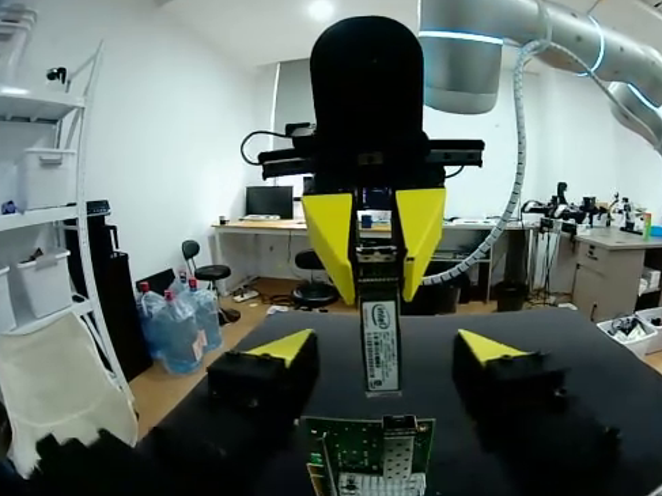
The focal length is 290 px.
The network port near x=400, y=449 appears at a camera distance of 4.2 in.
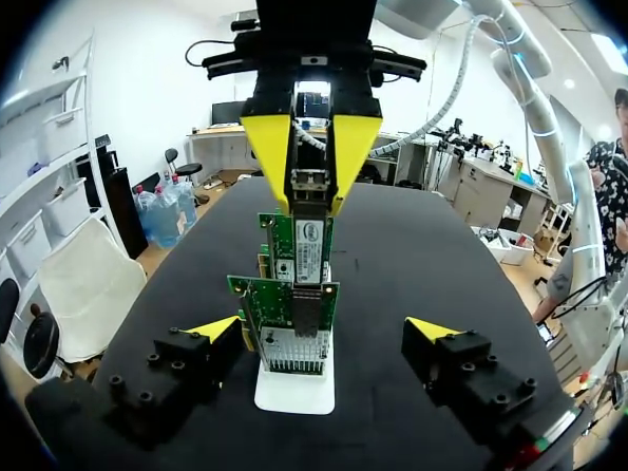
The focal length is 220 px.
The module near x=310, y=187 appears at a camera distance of 3.2 in.
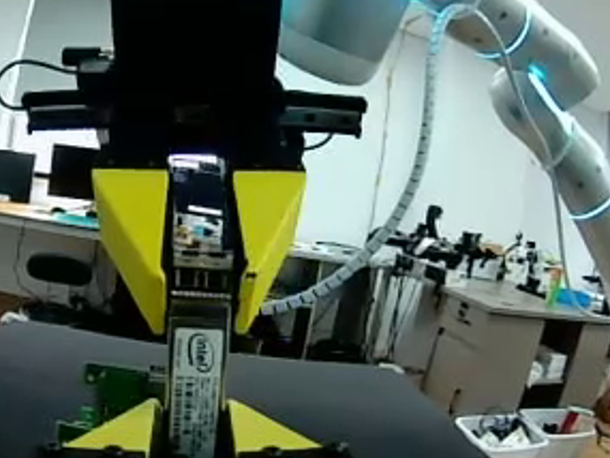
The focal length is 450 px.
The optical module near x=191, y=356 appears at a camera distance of 4.0 in.
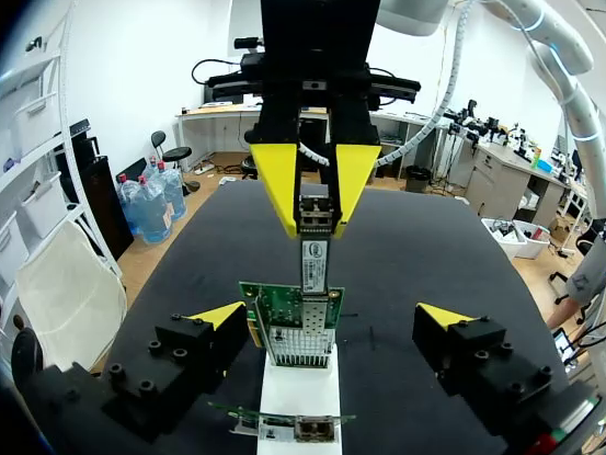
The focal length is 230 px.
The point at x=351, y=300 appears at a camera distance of 11.8 in.
